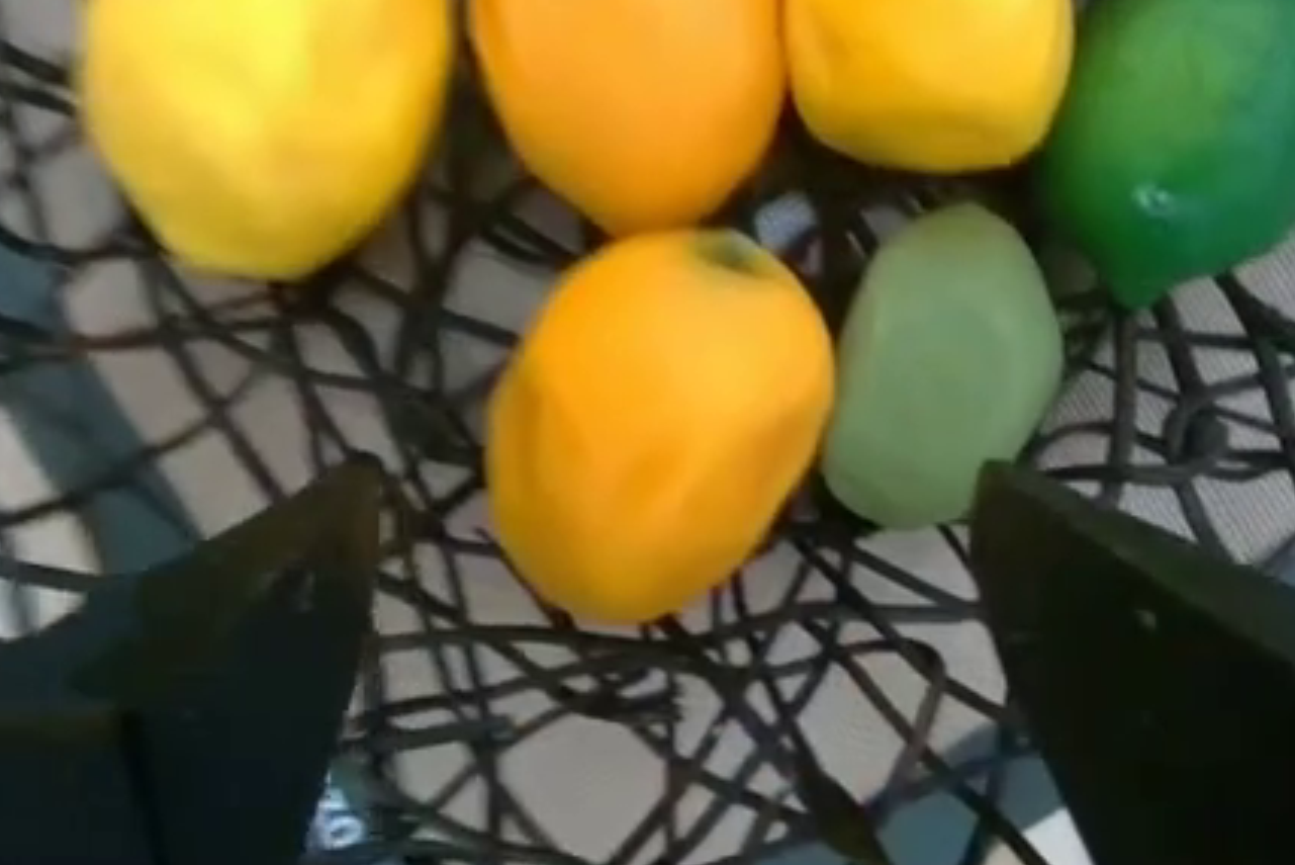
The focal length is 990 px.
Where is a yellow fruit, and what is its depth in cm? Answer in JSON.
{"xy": [265, 13], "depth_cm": 15.3}
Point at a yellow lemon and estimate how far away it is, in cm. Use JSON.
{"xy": [926, 10], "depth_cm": 15.1}
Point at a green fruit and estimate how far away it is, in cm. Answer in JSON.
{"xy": [1229, 47], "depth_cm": 15.9}
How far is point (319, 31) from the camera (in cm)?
15.6
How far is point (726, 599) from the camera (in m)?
0.223
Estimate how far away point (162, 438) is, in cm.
22.9
